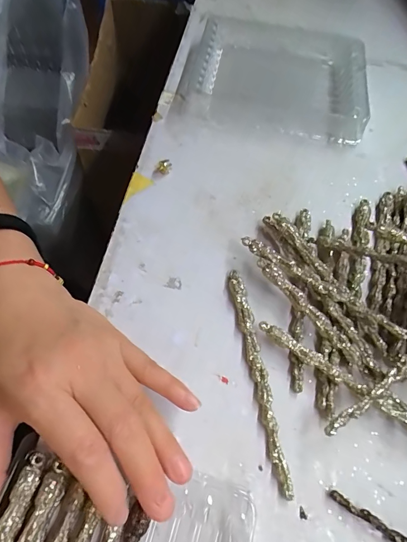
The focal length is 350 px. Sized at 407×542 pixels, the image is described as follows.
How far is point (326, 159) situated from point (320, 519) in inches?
11.95

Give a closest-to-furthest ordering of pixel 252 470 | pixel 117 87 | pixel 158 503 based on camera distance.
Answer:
pixel 158 503 → pixel 252 470 → pixel 117 87

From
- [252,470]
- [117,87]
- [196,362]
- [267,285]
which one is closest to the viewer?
[252,470]

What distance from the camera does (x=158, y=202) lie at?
31.9 centimetres

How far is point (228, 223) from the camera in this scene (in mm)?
313

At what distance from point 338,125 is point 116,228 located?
0.234m

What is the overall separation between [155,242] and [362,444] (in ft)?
0.697

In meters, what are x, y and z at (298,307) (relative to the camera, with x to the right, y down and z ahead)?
(0.071, 0.027, 0.260)

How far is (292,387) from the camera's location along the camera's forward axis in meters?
0.247

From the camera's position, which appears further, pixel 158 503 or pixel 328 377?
pixel 328 377

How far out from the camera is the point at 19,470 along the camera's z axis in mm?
194

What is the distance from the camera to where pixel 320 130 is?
35.0 cm

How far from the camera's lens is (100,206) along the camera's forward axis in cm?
80.5

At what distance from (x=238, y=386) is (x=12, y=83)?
87.2cm

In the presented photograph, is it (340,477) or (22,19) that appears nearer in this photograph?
(340,477)

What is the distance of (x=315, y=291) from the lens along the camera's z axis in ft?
0.871

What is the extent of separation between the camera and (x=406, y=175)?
344mm

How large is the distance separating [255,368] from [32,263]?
181 millimetres

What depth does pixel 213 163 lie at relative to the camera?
0.348 meters

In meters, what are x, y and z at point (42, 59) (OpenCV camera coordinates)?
(-0.353, -0.464, 0.770)

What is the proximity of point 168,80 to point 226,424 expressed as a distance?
0.357m

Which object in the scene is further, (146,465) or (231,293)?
(231,293)

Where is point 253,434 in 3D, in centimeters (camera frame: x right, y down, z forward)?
(3.3, 10.9, 23.3)
